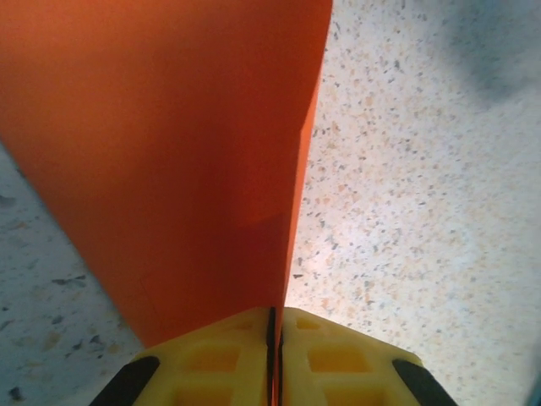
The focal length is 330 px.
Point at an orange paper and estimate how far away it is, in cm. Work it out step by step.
Location: (156, 117)
Edge pixels: (24, 172), (303, 172)
Apparent span = 303 - 24 = 279 px
True span ~ 8.1 cm
Distance from the camera = focal length * true span / apparent span = 330 * 8.1 / 279 = 9.6 cm
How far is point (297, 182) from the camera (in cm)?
11.8
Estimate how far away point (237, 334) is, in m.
0.072
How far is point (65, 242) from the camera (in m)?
0.077
